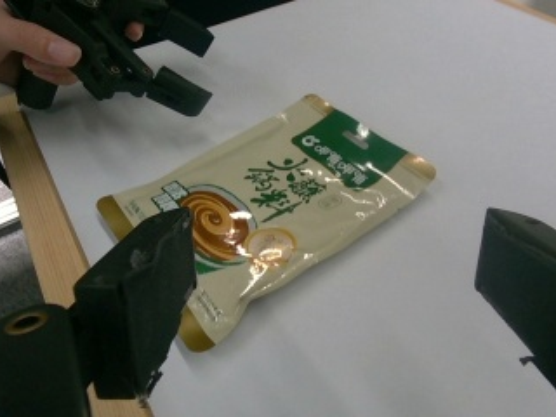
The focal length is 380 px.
depth check: the spot at column 230, row 270 beyond the spot at column 334, row 158? Yes or no?

No.

How long would a straight line from the spot at column 522, row 369 to the packet at pixel column 271, row 204 be? Round it. Not visible? Then just say none.

Approx. 16 centimeters.

